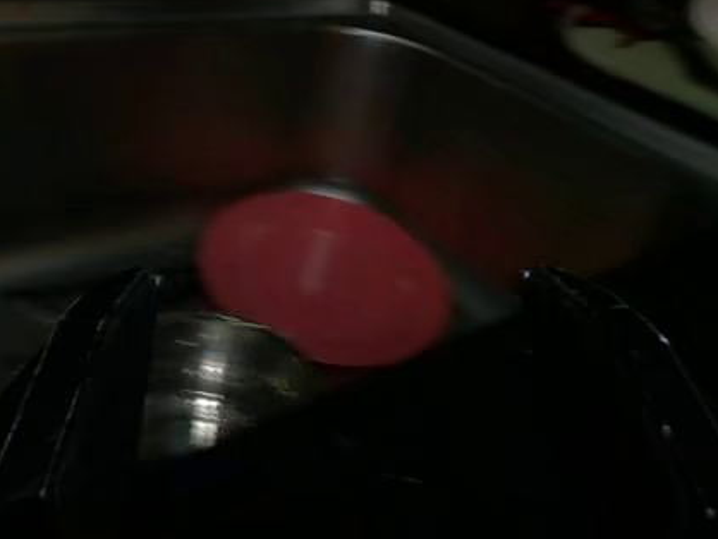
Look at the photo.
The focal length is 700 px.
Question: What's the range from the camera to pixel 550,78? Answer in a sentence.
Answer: From the lens, pixel 550,78 is about 54.3 cm away.

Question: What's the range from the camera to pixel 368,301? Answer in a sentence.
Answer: From the lens, pixel 368,301 is about 58.0 cm away.

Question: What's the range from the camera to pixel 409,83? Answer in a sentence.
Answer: From the lens, pixel 409,83 is about 59.8 cm away.

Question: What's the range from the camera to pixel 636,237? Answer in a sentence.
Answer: From the lens, pixel 636,237 is about 49.9 cm away.

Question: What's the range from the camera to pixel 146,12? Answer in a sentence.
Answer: From the lens, pixel 146,12 is about 48.5 cm away.

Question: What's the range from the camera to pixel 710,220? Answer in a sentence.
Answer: From the lens, pixel 710,220 is about 46.1 cm away.

